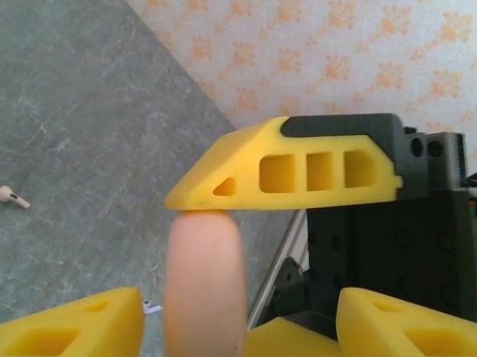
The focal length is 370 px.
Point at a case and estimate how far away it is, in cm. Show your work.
Position in the image: (204, 298)
Edges: (162, 302), (246, 301)
Apparent size = √((246 − 162)² + (302 − 301)²) = 84 px
Real size ≈ 1.9 cm
Depth = focal length × real size / apparent size = 370 × 1.9 / 84 = 8.4 cm
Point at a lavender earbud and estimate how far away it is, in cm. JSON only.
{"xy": [153, 308], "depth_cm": 42.3}
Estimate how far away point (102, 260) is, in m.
0.41
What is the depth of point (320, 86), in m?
0.72
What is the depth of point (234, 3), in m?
0.71
